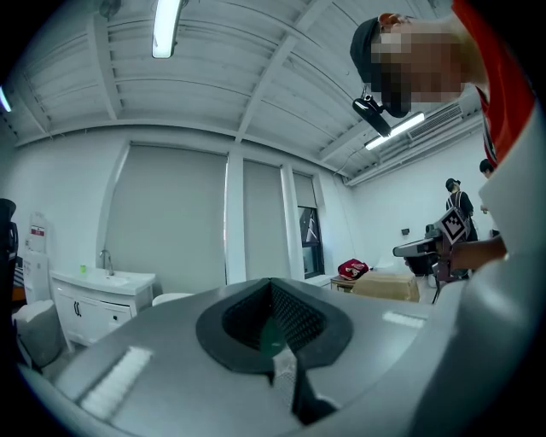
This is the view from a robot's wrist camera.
point 271,119 distance from viewpoint	1.7 m
point 370,224 z distance from camera	2.8 m
point 285,178 camera depth	2.3 m
